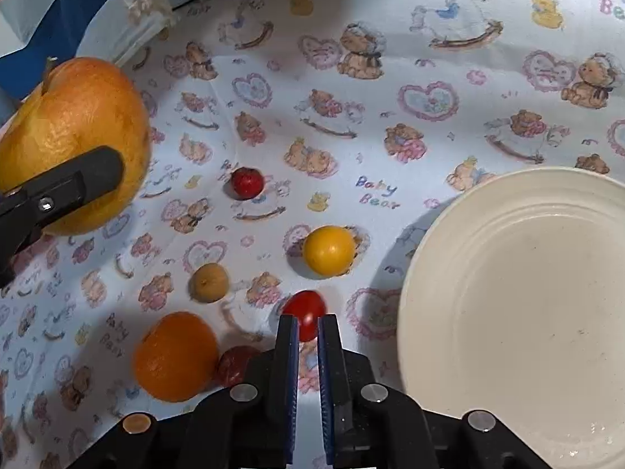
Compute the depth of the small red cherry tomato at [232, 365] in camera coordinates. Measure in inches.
Relative to the camera, the small red cherry tomato at [232, 365] sits at a depth of 6.3 in.
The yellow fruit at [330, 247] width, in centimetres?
For the yellow fruit at [330, 247], the width is 2.9 cm.
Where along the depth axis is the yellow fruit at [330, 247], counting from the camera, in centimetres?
In this image, the depth of the yellow fruit at [330, 247] is roughly 18.7 cm.
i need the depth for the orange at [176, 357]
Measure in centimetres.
The orange at [176, 357] appears at a camera distance of 15.0 cm.
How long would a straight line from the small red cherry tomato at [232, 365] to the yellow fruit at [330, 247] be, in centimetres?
From the small red cherry tomato at [232, 365] to the yellow fruit at [330, 247] it is 8.0 cm.
